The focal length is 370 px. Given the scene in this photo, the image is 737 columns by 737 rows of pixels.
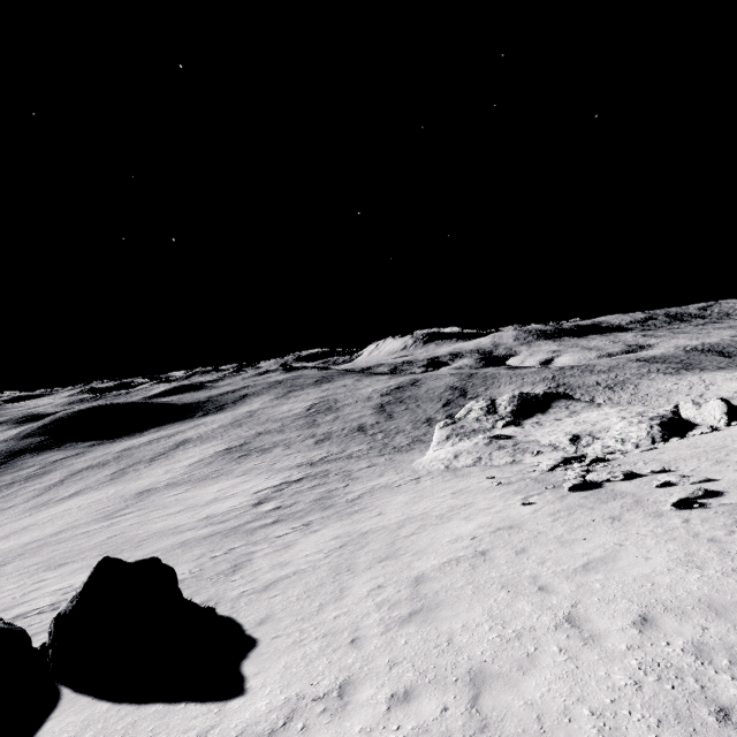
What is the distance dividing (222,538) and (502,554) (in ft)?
50.7

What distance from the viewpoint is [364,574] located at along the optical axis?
36.2 ft

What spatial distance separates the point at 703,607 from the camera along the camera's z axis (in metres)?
6.09

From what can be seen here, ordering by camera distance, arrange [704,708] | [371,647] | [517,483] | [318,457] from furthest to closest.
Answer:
[318,457], [517,483], [371,647], [704,708]

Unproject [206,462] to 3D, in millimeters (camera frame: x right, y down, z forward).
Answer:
(-25274, 14660, 57562)

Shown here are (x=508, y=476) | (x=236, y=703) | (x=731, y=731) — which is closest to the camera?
(x=731, y=731)

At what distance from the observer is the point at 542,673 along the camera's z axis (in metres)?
5.45

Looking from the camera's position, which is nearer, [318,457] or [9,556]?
[9,556]

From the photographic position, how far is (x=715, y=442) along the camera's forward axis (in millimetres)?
18375

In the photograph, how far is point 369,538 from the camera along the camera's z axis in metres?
14.7

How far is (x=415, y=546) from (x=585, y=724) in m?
8.36

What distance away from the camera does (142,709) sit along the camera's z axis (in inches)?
269

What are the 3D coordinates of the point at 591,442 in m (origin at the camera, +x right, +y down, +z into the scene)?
(16.52, 5.51, 27.33)

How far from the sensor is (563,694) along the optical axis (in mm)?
4953

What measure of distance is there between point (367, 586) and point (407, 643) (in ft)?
10.5

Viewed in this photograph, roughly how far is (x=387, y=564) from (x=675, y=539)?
295 inches

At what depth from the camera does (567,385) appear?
233 ft

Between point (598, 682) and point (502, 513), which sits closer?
point (598, 682)

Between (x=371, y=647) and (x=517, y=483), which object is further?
(x=517, y=483)

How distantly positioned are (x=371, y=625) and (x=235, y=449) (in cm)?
6044

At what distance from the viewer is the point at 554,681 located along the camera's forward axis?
5234 millimetres

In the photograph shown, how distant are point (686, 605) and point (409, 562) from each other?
671 centimetres

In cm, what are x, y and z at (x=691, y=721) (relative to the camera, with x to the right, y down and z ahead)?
(365, 399, 416)
